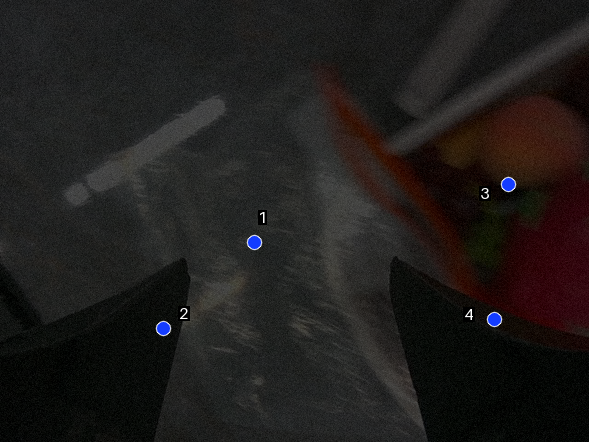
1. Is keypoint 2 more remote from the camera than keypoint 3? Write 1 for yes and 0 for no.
0
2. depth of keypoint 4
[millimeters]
Around 87 mm.
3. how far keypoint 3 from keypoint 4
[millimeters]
My estimate is 214 mm.
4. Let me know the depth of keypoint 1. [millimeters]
Approximately 331 mm.
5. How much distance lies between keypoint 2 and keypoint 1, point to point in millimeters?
roughly 211 mm
